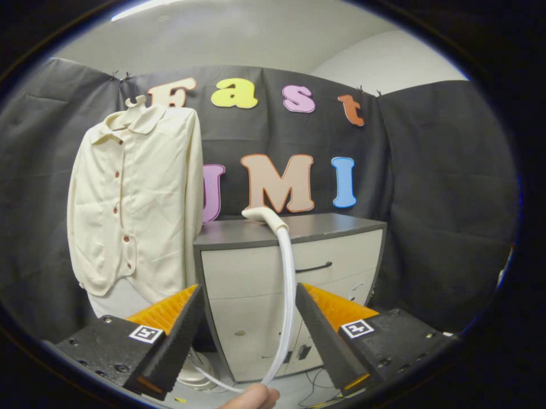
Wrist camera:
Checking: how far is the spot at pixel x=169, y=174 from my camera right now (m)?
Looks like 0.382 meters.
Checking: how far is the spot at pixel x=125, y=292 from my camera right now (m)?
Looks like 0.312 meters.
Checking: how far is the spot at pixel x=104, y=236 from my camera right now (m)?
Looks like 0.320 meters.
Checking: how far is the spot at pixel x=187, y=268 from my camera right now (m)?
Looks like 0.384 meters.
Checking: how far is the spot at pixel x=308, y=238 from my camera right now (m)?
Looks like 0.421 meters.
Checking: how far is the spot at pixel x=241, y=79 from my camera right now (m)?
Looks like 0.797 meters.
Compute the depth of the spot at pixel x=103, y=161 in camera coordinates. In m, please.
Looks like 0.331 meters.
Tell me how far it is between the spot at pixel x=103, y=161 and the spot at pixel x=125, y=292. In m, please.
It's about 0.409 meters.
